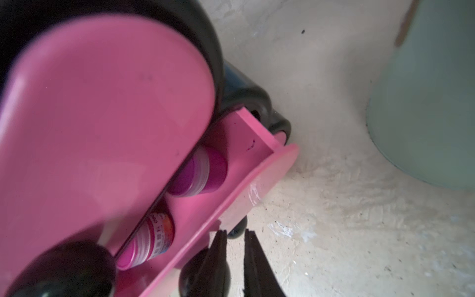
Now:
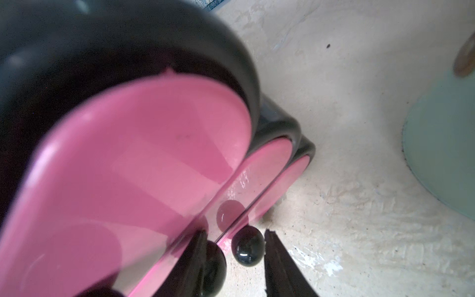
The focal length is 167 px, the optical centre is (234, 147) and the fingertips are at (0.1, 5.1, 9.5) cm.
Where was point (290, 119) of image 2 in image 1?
[259, 89]
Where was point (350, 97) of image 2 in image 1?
[322, 79]
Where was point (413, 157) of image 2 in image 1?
[375, 130]
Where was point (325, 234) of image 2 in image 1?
[301, 206]
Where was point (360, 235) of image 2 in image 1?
[331, 204]
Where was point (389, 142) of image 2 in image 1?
[355, 118]
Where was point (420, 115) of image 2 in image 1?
[380, 92]
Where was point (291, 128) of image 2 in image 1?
[260, 99]
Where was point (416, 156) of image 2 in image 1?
[376, 128]
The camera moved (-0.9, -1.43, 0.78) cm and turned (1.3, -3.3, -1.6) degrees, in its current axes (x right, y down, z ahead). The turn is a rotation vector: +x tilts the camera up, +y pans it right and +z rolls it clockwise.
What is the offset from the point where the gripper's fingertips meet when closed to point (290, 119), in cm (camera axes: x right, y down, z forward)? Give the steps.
Same point in image 1: (259, 89)
Lens distortion: small
With the camera's turn undone = (259, 89) rotated by (-1.3, 3.3, 1.6) degrees = (270, 93)
Disparity in y = 93 - 119 = -26 px
Pixels from centre = 93 - 147 = -54 px
Depth = (focal length * move down - pixels from centre * move ahead) / disparity = (167 * (-1.43) - (-54) * 0.78) / (-26) = (-238.81 - (-42.12)) / (-26) = -196.69 / (-26) = 7.6 cm
Right of the camera = (x - centre x) * depth / focal length = (290 - 234) * 7.6 / 167 = 2.5 cm
Down from the camera = (y - centre y) * depth / focal length = (119 - 147) * 7.6 / 167 = -1.3 cm
From the fingertips = (right, down, depth) - fingertips = (2.5, -1.3, 7.6) - (0.1, 5.1, 9.5) = (2.4, -6.4, -1.9) cm
Is that point where the fingertips would close? no
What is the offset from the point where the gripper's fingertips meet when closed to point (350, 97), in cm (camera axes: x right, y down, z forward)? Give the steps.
Same point in image 1: (322, 79)
Lens distortion: small
With the camera's turn undone = (322, 79) rotated by (-1.3, 3.3, 1.6) degrees = (336, 84)
Disparity in x = 336 - 350 = -14 px
Pixels from centre = 336 - 234 = 102 px
Depth = (focal length * move right - pixels from centre * move ahead) / disparity = (167 * (-0.9) - 102 * 0.78) / (-14) = (-150.3 - 79.56) / (-14) = -229.86 / (-14) = 16.4 cm
Right of the camera ≈ 11.4 cm
Down from the camera ≈ -4.6 cm
From the fingertips = (right, down, depth) - fingertips = (11.4, -4.6, 16.4) - (0.1, 5.1, 9.5) = (11.3, -9.7, 6.9) cm
Is that point where the fingertips would close? no
